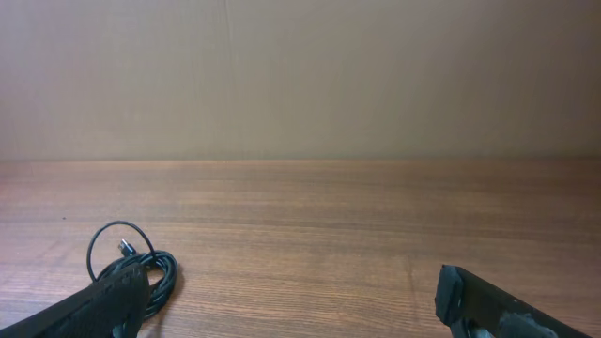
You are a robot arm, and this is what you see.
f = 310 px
Q1. Test item: indicate whether the small plug is located left or right of the gripper.
(A) left
(B) right
A1. A

Q2. How far is the small plug beyond where the jaws currently end, along the gripper axis?
(A) 13 centimeters
(B) 24 centimeters
A2. B

